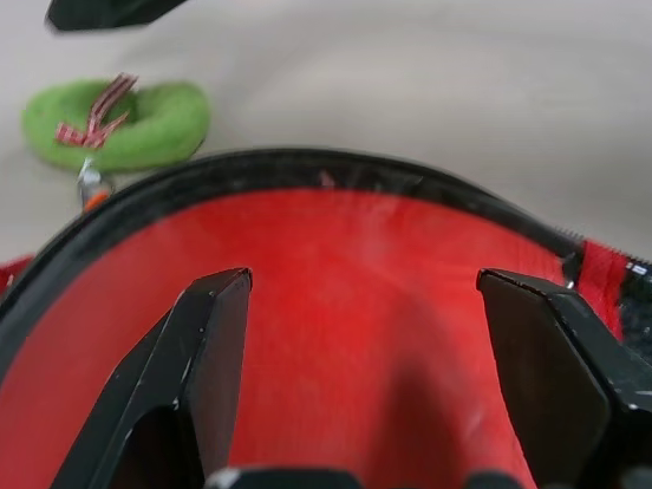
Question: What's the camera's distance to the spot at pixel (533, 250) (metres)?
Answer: 0.142 m

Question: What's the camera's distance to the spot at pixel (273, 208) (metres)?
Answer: 0.155 m

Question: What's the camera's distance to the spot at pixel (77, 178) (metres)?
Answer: 0.191 m

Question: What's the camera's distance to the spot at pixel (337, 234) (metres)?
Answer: 0.147 m

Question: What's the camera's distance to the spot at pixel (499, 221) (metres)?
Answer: 0.149 m

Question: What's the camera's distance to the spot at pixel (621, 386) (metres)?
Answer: 0.061 m

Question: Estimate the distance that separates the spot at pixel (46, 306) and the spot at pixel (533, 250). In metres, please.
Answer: 0.140 m

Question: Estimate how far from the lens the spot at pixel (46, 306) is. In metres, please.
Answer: 0.124 m

